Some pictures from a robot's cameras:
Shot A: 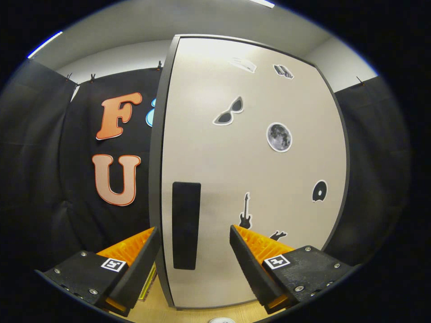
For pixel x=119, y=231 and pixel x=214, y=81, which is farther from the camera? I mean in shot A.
Pixel x=119, y=231
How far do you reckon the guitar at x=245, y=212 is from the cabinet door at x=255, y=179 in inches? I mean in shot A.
2.1 inches
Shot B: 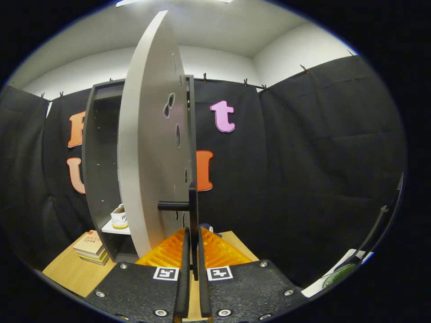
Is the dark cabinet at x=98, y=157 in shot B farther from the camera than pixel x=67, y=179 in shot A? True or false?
False
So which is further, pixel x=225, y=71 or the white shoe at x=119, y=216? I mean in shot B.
Pixel x=225, y=71
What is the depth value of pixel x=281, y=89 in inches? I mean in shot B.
39.2 inches
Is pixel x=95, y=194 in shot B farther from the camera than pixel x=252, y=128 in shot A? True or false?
True
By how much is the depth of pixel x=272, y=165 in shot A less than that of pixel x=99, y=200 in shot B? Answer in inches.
8.4 inches
